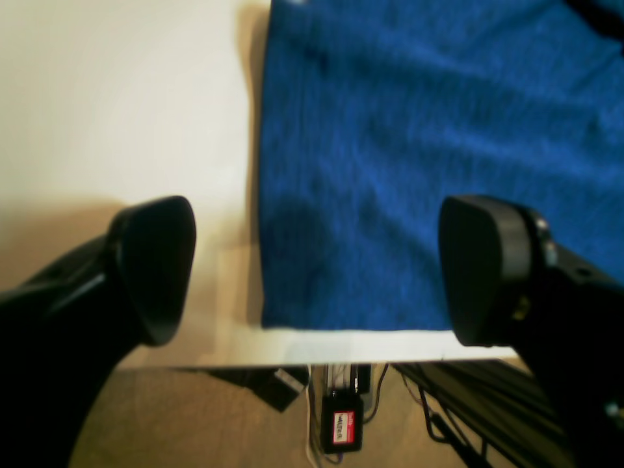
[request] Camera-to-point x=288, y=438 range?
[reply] roughly 35.7 in
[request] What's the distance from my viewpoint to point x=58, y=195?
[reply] roughly 5.3 in
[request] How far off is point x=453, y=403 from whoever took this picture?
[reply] roughly 13.8 in
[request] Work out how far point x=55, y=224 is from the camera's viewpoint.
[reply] roughly 5.3 in
